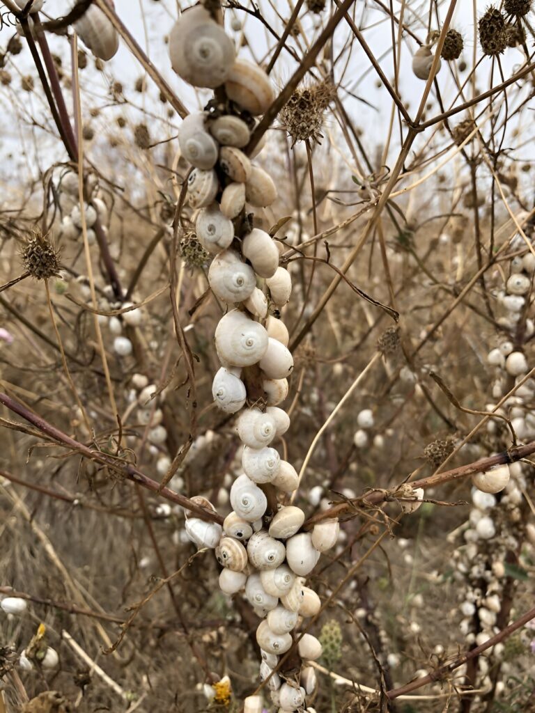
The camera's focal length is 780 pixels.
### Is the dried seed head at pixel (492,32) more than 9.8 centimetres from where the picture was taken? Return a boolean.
true

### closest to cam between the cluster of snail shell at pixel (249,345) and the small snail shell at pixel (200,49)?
the small snail shell

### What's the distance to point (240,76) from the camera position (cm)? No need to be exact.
16 centimetres

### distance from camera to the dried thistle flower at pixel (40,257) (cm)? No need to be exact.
23 centimetres

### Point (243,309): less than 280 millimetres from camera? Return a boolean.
true

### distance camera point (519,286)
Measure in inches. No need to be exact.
12 inches

